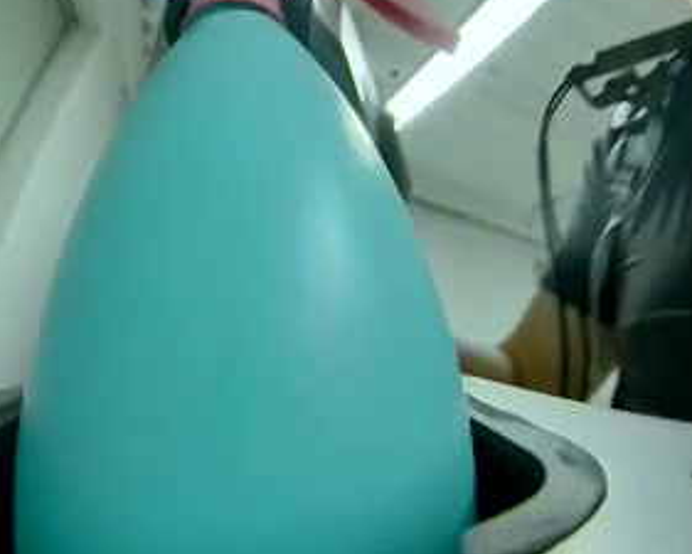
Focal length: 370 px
- direct distance the spot at pixel (530, 163)–the ceiling strip light at (493, 20): 1.80 m.
- spray bottle position in the image: (242, 405)
